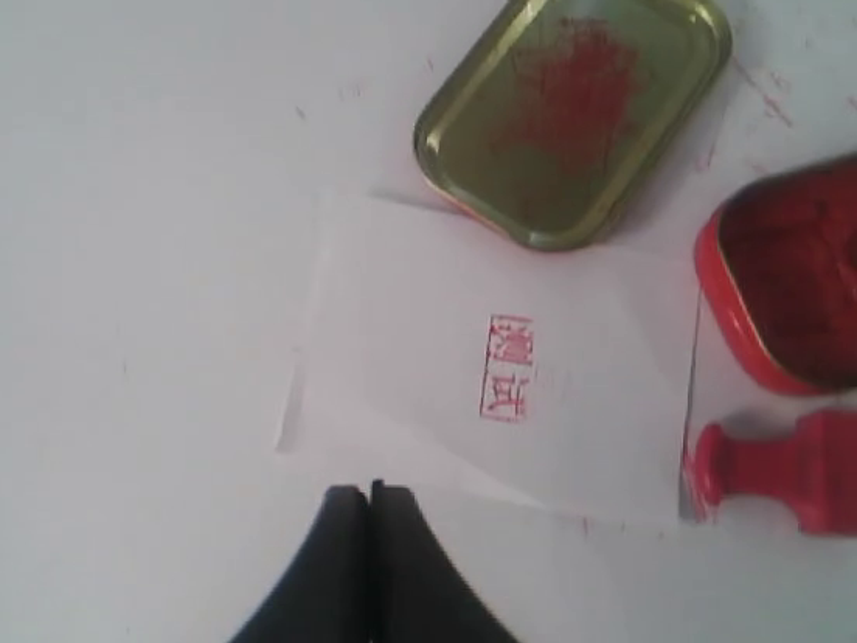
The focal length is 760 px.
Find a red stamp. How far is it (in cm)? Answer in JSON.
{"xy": [506, 381], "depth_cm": 28.1}
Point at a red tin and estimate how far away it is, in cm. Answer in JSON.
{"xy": [775, 255], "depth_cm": 28.5}
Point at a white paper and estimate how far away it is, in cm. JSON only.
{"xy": [413, 283], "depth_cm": 29.2}
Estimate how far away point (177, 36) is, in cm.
32.3
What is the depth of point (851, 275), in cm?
28.2
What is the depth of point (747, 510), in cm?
27.0
